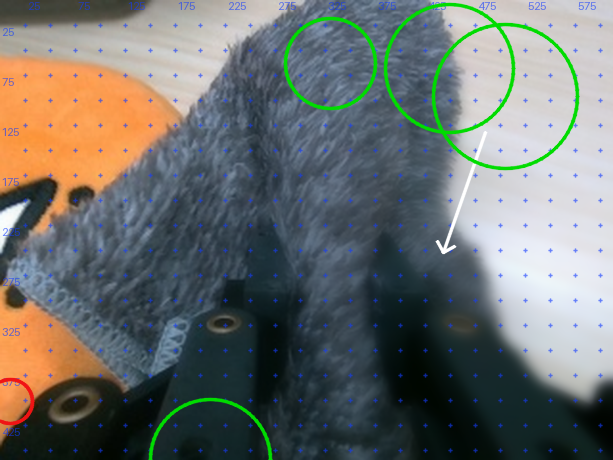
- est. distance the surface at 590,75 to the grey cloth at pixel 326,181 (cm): 22
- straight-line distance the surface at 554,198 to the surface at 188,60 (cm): 21
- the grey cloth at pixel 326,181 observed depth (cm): 9
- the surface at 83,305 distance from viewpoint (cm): 8
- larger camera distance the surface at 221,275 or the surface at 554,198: surface at 554,198
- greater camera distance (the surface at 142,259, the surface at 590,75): surface at 590,75
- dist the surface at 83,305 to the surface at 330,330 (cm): 5
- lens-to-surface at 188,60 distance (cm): 25
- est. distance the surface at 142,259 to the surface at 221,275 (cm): 2
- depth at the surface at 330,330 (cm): 8
